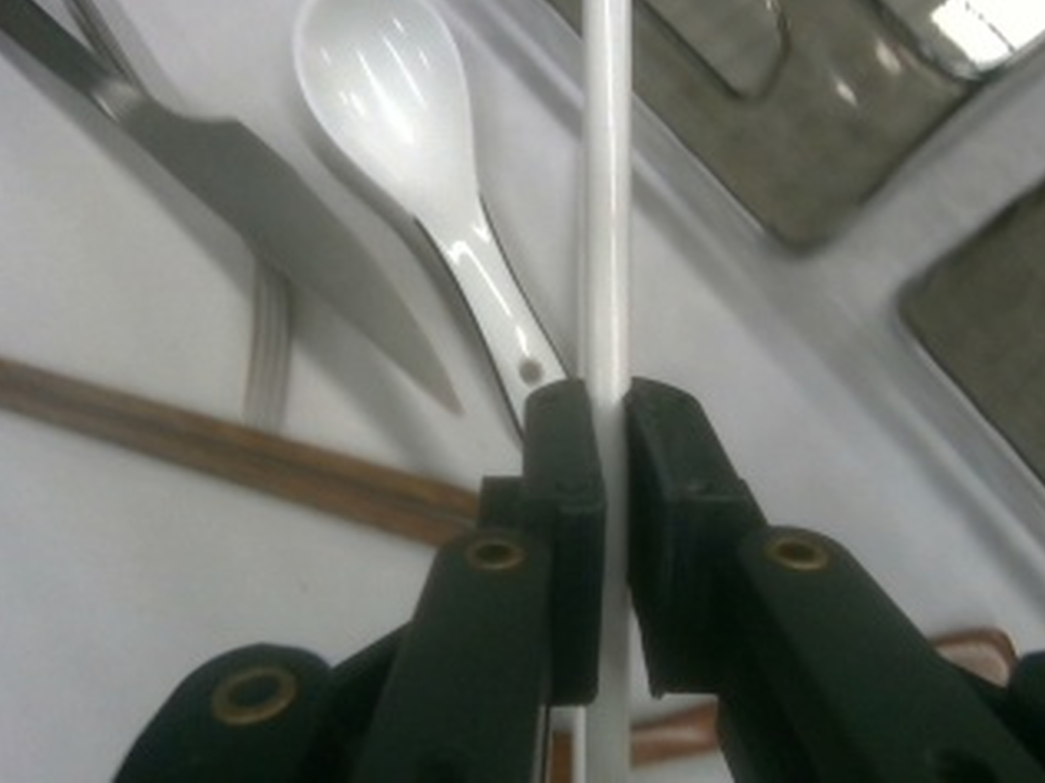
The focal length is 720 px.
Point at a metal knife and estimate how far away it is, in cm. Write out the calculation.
Pixel: (219, 160)
Edges: (201, 198), (254, 134)
Size in the image = sqrt((254 - 201)**2 + (198 - 134)**2) = 83 px
True size ~ 2.0 cm
Depth = focal length * true size / size in the image = 720 * 2.0 / 83 = 17.3 cm
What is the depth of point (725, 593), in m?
0.071
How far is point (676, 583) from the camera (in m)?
0.075
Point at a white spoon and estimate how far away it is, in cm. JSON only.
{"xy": [378, 67], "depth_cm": 19.0}
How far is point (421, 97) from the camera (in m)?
0.191
